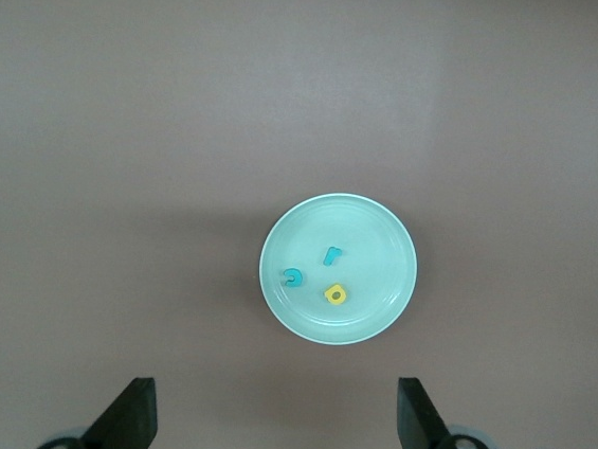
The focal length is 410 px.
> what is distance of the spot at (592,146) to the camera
~50.9 cm
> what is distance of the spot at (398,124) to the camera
~50.6 cm
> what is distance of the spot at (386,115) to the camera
~50.4 cm
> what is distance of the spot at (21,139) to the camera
~50.9 cm
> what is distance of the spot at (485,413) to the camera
~57.6 cm
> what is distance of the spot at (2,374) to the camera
~56.5 cm
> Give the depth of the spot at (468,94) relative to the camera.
~49.9 cm
